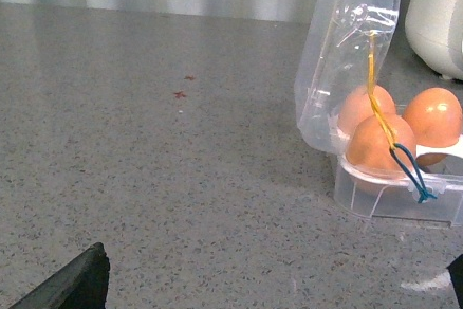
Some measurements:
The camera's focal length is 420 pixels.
Projected onto the approach axis, the distance from the fingertips to the box near x=412, y=201 comes to 13.7 cm.
The side offset from the fingertips to the box near x=412, y=201 works out to 9.6 cm to the right.
